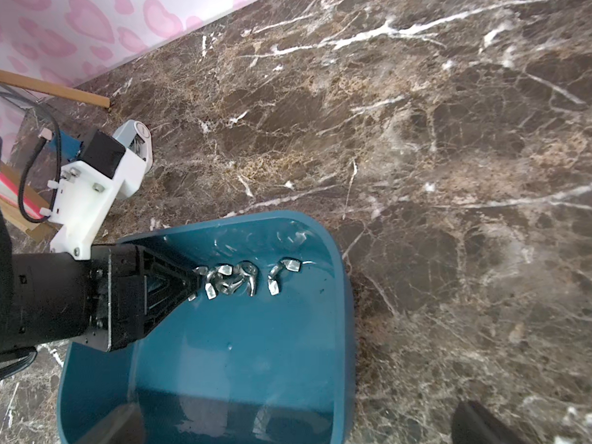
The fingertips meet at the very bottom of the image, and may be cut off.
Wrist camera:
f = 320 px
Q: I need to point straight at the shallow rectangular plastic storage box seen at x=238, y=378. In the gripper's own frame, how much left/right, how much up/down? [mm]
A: left by 45 mm; down by 128 mm
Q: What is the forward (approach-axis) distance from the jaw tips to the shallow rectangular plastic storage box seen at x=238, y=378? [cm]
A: about 13.0 cm
